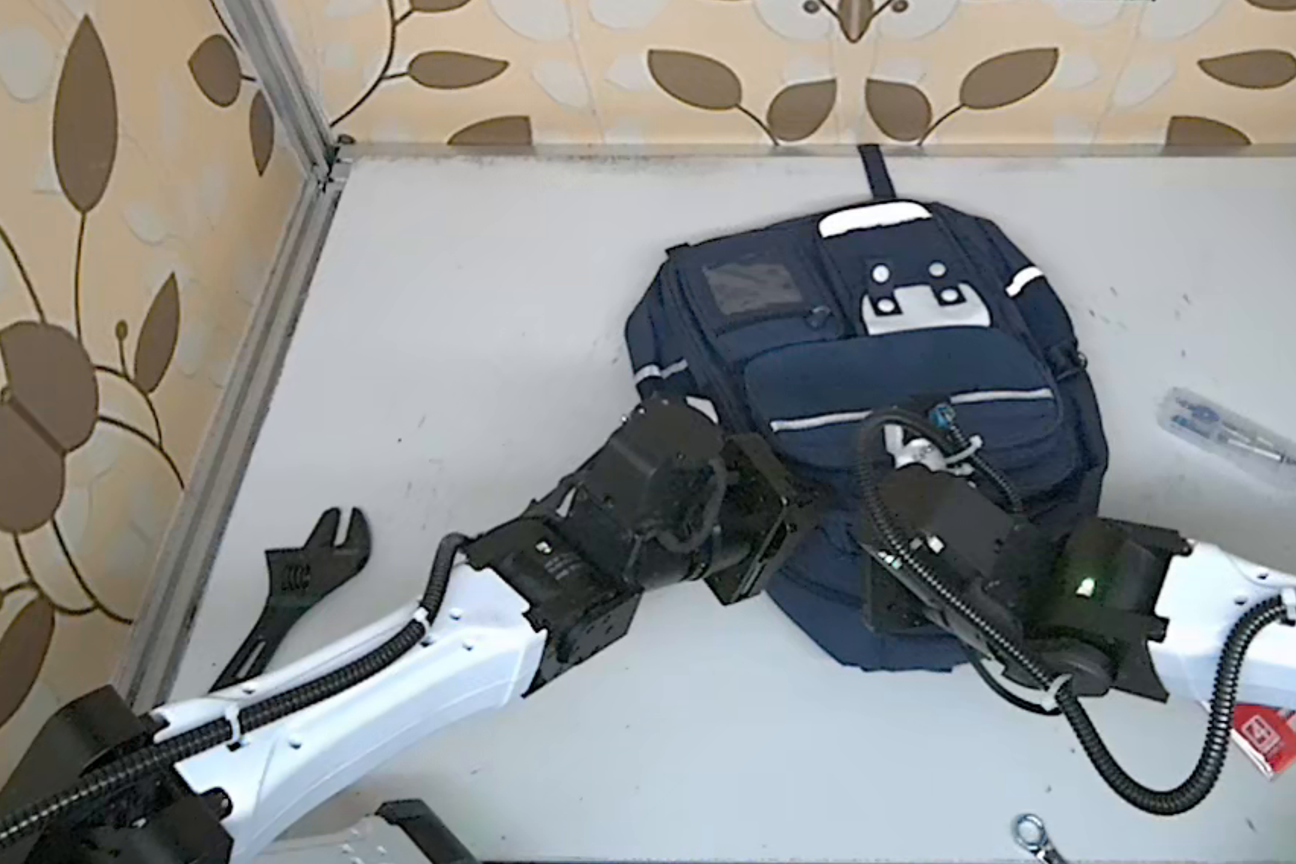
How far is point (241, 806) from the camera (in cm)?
43.7
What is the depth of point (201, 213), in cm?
105.8
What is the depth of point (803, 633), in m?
0.851
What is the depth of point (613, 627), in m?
0.624
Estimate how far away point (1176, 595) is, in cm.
54.1
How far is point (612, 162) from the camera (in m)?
1.228
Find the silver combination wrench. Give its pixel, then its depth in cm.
(1032, 831), 79.9 cm
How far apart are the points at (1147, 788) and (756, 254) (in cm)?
63.0
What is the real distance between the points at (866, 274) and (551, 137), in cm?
44.6
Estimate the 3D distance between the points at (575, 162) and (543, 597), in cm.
70.9
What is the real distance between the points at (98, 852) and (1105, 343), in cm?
86.8
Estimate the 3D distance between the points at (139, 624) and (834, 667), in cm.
59.4
